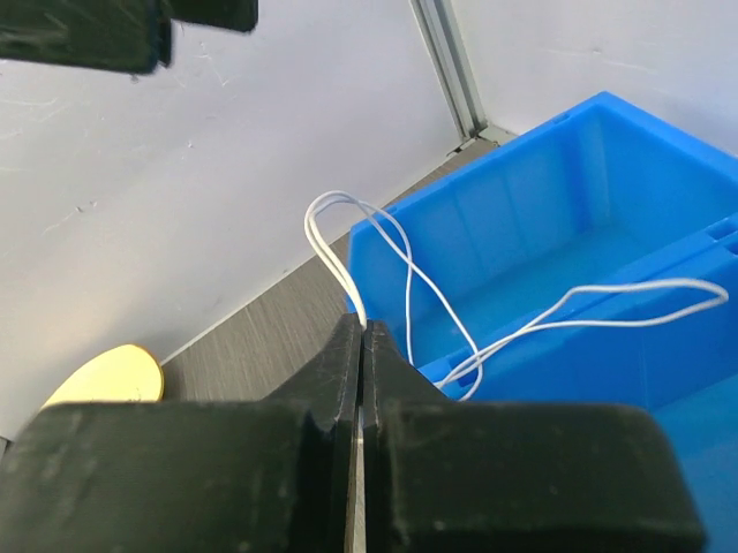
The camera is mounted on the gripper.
depth to the blue bin at (552, 229) - 14.3 inches
